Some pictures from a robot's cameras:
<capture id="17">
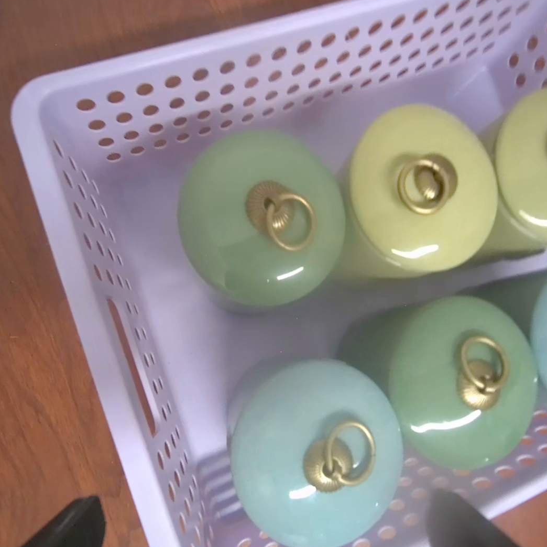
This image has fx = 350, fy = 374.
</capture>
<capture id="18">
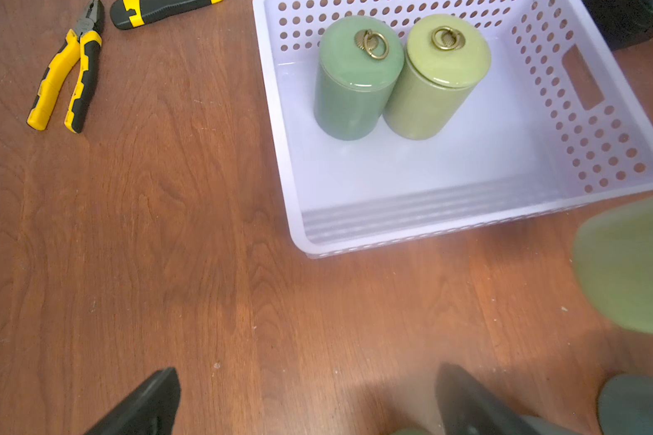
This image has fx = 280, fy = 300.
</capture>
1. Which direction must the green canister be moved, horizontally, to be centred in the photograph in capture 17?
Left
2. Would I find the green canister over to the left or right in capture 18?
Right
